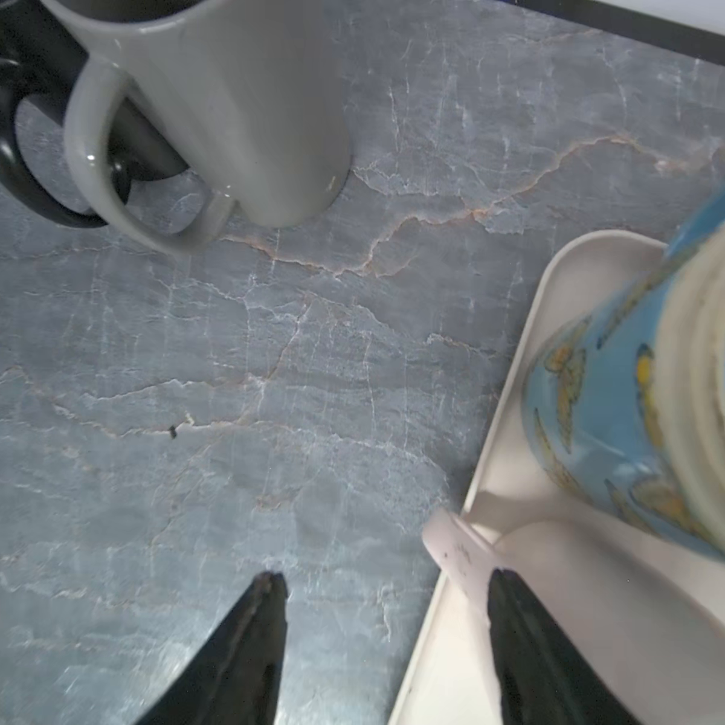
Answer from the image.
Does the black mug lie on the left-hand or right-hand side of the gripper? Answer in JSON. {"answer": "left"}
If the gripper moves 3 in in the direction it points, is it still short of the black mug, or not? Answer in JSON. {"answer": true}
